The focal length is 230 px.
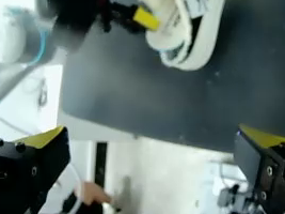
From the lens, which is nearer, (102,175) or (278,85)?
(278,85)

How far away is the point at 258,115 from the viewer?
26.5 centimetres

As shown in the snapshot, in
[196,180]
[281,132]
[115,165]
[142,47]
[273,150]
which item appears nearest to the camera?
[273,150]

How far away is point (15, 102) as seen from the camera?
1.440 meters

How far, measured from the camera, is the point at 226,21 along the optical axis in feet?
0.998

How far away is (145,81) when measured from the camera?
17.42 inches

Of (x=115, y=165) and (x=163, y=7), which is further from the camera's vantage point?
(x=115, y=165)

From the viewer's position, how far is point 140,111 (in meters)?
0.450

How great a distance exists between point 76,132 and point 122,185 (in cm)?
66.0

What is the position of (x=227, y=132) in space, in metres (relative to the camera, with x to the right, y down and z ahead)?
(0.117, 0.039, 0.299)

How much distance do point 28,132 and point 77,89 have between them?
1.064 meters

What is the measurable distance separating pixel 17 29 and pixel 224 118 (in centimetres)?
37.4

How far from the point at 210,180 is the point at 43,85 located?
125.0cm

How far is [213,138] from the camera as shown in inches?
12.50

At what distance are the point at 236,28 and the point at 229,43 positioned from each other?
25 millimetres

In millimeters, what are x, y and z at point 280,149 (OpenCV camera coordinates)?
(52, 19, 75)

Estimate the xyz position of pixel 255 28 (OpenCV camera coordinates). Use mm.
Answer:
(155, -101, 267)

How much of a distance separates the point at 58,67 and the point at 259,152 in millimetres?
1375

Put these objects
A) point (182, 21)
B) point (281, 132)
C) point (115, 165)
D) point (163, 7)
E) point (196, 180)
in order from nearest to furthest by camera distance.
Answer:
1. point (281, 132)
2. point (182, 21)
3. point (163, 7)
4. point (196, 180)
5. point (115, 165)

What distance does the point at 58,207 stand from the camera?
171.8cm

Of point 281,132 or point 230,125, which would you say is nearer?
point 281,132

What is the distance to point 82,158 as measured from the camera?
1.869 m

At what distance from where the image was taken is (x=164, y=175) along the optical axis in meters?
1.430
